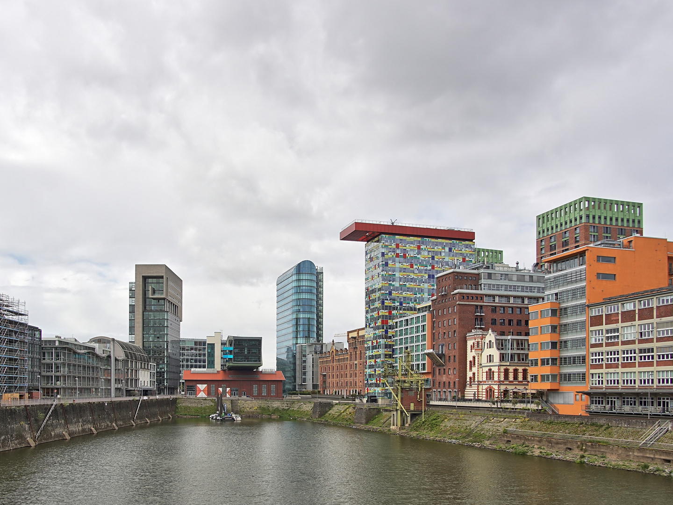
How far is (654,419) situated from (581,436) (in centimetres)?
762

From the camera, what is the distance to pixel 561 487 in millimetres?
57204

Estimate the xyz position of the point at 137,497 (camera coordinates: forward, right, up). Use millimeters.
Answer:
(53988, -15036, -18489)

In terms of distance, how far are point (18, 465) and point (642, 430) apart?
60674 millimetres

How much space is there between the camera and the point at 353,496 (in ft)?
182

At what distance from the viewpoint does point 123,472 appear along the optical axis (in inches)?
2661

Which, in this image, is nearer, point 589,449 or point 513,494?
point 513,494

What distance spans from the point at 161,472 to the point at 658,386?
2126 inches

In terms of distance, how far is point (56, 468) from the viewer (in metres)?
67.8

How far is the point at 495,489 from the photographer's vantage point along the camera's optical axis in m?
57.0

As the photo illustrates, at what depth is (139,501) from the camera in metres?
52.3

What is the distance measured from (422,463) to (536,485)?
17.5 metres

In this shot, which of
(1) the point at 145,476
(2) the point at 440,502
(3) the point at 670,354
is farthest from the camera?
(3) the point at 670,354

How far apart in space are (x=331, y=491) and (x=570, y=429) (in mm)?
34198

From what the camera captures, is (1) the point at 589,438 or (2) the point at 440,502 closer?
(2) the point at 440,502

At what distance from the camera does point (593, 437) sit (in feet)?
246

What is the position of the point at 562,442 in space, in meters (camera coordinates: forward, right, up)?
(76.74, 23.62, -19.85)

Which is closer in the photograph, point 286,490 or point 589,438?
point 286,490

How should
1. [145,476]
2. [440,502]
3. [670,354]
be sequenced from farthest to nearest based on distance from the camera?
[670,354] → [145,476] → [440,502]

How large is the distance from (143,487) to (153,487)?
2.84ft

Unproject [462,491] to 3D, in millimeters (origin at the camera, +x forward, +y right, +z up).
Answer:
(56271, 9689, -18464)

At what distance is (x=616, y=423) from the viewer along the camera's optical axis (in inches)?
2980

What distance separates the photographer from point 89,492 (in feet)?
182
